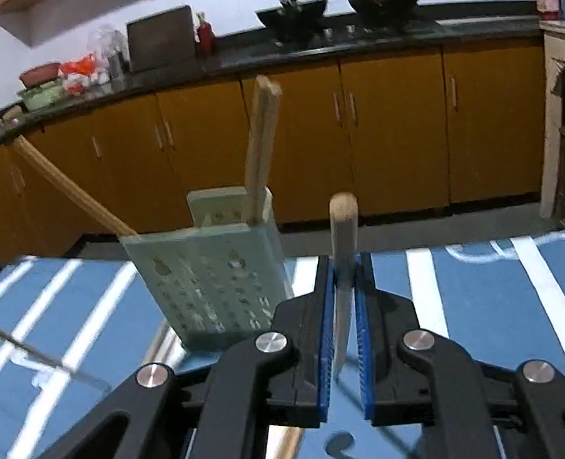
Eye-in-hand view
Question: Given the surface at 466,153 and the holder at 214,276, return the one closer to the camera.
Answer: The holder at 214,276 is nearer.

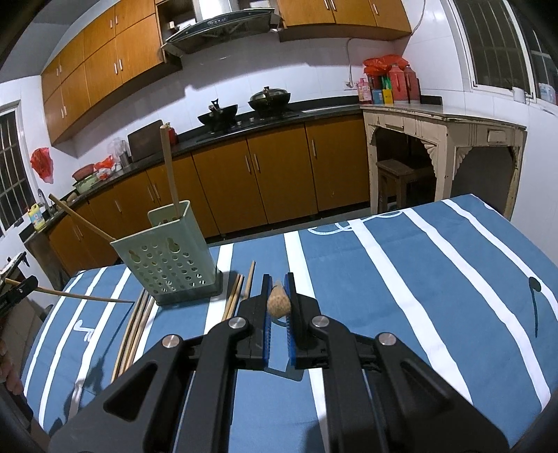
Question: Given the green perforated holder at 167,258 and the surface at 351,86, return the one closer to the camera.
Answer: The green perforated holder at 167,258 is nearer.

